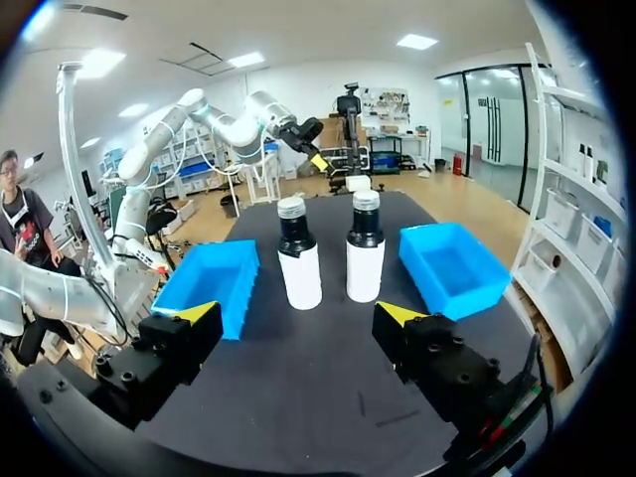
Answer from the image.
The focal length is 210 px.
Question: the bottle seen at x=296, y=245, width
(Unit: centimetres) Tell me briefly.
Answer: Maybe 5.9 cm.

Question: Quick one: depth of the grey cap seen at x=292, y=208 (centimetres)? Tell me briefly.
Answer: I'd say 28.7 cm.

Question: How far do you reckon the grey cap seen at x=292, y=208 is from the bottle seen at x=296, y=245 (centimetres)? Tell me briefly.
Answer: About 5.8 cm, straight-line.

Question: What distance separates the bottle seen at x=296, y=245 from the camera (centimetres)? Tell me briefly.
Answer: Depth: 30.9 cm.

